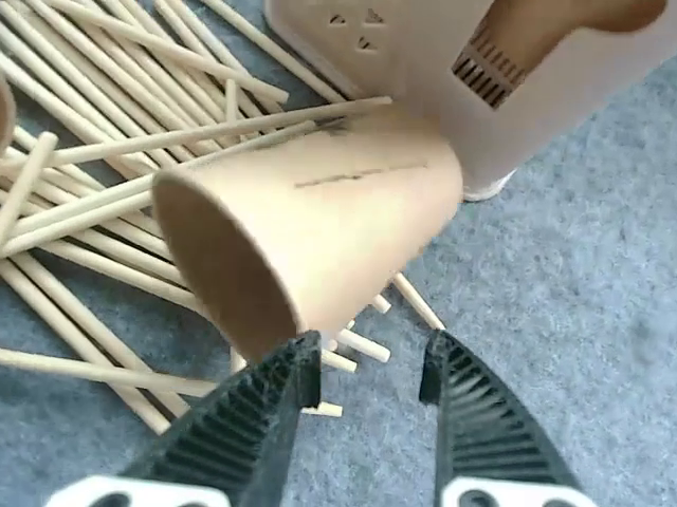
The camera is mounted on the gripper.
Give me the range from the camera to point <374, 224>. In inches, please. 5.9 in
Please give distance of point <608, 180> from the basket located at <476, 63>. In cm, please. 12.5 cm
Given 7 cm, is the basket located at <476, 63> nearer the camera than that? no
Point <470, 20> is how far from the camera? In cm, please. 15.2 cm
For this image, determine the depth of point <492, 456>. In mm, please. 84 mm
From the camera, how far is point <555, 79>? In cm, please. 14.7 cm
